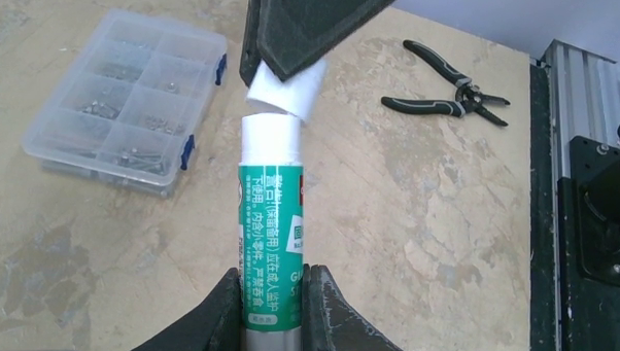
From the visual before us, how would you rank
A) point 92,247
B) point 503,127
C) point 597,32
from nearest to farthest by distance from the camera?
point 92,247, point 503,127, point 597,32

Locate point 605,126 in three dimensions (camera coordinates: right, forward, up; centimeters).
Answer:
(39.4, 59.5, 6.6)

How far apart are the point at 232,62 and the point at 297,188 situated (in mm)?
450

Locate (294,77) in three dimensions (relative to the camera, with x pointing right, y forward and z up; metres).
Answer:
(-0.005, 0.129, 0.028)

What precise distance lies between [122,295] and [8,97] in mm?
256

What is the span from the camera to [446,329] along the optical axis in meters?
0.397

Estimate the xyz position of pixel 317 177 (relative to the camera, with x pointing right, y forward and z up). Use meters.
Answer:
(0.008, 0.468, -0.003)

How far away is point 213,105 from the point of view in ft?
1.637

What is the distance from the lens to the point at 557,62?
0.663 meters

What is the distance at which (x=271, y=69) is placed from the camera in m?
0.126

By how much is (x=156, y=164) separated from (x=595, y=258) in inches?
17.83

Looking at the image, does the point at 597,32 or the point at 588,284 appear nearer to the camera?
the point at 588,284

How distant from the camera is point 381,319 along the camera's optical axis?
0.391m

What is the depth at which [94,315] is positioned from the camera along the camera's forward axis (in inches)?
13.71

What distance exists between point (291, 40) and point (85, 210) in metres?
0.347

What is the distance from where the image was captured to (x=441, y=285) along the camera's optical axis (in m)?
0.422

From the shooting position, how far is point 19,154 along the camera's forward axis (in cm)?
41.9

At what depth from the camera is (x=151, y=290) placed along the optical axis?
368mm

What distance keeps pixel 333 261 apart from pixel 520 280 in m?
0.195

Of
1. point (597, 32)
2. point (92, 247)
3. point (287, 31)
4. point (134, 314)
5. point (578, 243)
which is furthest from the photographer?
point (597, 32)

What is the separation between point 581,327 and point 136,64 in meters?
0.516

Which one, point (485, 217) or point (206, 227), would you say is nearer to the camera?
point (206, 227)
